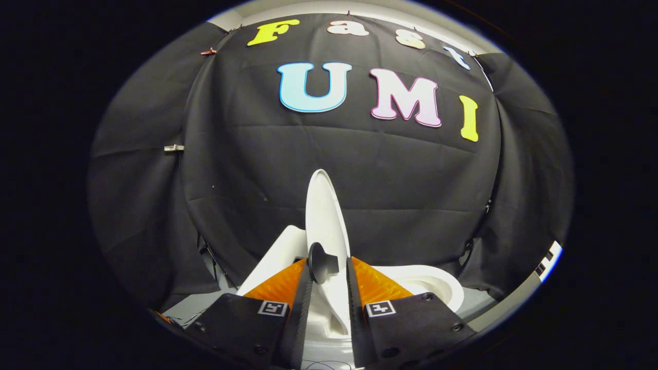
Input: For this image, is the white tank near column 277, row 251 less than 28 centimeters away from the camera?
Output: No.
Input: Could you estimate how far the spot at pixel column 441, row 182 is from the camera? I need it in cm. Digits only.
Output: 74.1
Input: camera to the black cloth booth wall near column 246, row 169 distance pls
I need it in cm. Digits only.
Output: 67.3
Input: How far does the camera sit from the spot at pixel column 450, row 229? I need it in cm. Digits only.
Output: 83.1
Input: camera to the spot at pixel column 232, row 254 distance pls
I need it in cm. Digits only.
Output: 79.9
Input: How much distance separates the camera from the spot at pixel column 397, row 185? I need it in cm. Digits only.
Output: 73.8
